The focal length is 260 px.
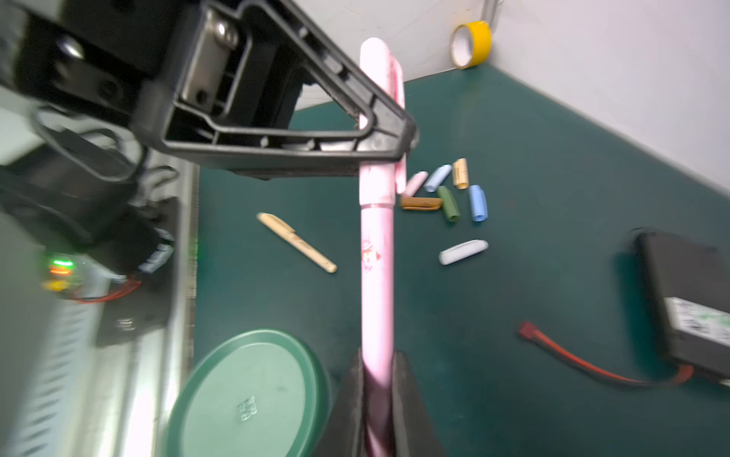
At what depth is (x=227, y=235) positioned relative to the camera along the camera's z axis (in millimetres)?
350

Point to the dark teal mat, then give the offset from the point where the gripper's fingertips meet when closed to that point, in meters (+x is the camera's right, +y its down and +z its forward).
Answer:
[533,178], offset (0.243, -0.111, 0.307)

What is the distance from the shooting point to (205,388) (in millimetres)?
143

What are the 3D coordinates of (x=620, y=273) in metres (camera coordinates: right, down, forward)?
(0.281, 0.058, 0.298)

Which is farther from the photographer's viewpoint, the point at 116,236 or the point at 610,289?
the point at 610,289

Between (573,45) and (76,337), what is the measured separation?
863mm

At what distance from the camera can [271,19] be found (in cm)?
8.4

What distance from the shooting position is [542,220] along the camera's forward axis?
349 millimetres

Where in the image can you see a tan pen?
(295, 242)

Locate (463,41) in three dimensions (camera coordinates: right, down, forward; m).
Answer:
(0.210, -0.416, 0.638)

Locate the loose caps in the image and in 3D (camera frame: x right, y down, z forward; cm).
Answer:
(449, 204), at (9.9, -2.1, 35.8)

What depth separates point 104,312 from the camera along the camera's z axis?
27.7 cm

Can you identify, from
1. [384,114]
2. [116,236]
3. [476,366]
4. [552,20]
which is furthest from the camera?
[552,20]

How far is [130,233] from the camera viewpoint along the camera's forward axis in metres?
0.279

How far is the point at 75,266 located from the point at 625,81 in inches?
33.14

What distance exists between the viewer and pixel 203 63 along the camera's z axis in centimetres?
8.2

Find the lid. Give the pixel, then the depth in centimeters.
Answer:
[253,395], 14.1 centimeters

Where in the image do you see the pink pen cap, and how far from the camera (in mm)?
(377, 184), 87 mm

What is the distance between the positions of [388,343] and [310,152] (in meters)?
0.065

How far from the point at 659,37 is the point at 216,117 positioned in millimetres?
629

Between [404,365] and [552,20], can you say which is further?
[552,20]

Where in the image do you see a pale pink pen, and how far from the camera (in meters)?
(377, 277), 0.084 meters

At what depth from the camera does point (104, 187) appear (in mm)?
236
